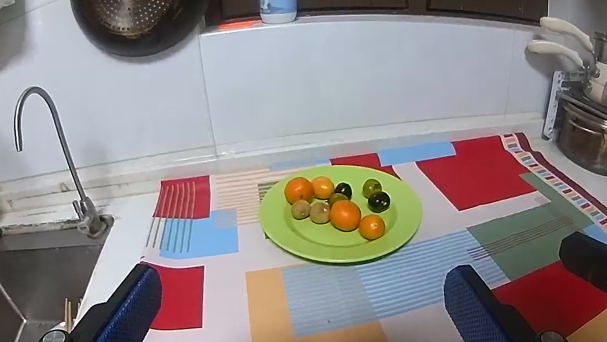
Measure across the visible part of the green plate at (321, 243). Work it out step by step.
Physical size ~ 21.6 cm
Edge pixels: (259, 214), (421, 214)
Size in pixels = 421 - 259 = 162 px
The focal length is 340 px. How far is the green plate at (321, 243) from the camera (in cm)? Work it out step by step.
Distance = focal length * physical size / size in pixels = 340 * 21.6 / 162 = 45.3 cm
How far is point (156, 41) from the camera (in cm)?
43.9
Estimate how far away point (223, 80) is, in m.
0.510
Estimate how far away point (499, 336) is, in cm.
7.0
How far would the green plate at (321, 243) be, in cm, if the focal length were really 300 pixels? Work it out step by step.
Distance = focal length * physical size / size in pixels = 300 * 21.6 / 162 = 40.0 cm
